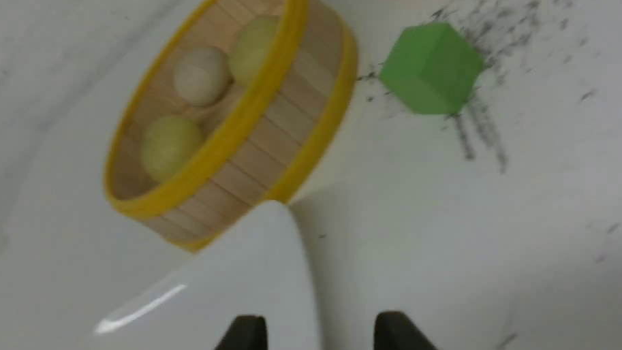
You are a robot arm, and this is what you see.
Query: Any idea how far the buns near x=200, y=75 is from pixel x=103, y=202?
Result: 26.6 cm
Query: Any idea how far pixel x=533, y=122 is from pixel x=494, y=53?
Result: 6.3 cm
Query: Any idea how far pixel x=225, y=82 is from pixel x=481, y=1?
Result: 21.6 cm
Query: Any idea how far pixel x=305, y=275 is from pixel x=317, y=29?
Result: 17.5 cm
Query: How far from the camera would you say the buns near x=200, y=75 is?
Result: 49.5 cm
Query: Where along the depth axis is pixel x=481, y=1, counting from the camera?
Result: 37.3 cm
